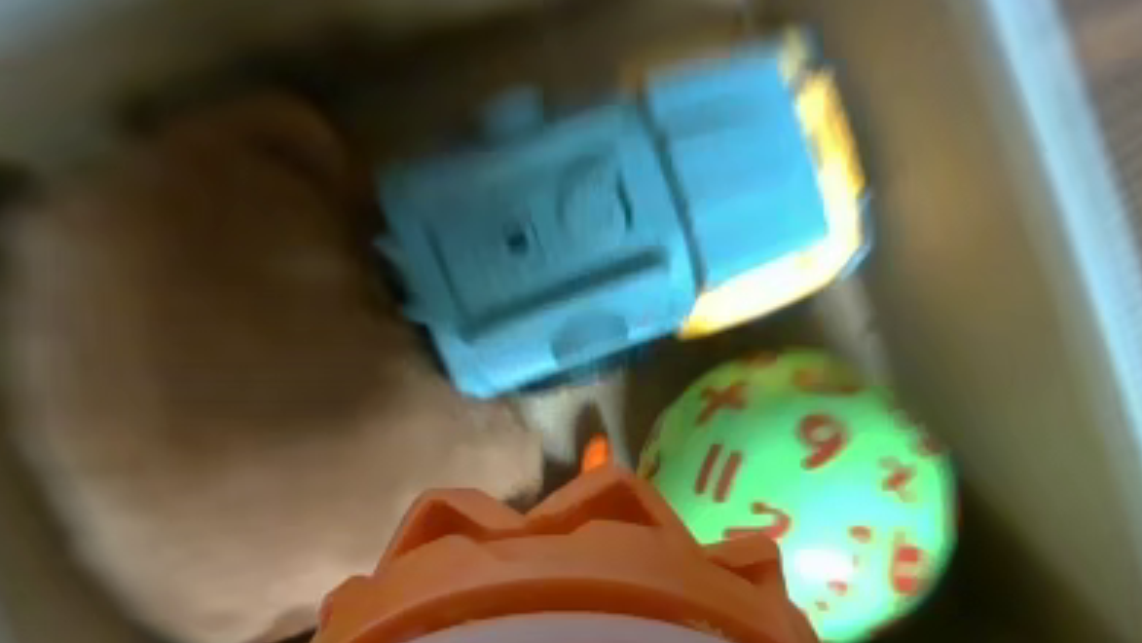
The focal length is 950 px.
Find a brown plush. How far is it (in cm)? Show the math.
Pixel: (240, 416)
Edges: (47, 489), (382, 285)
Apparent size = √((382 − 47)² + (489 − 285)²) = 392 px
Actual size ≈ 6.4 cm
Depth = focal length × actual size / apparent size = 950 × 6.4 / 392 = 15.5 cm
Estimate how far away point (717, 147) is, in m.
0.167
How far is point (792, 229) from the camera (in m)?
0.170
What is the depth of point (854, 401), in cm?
18.3
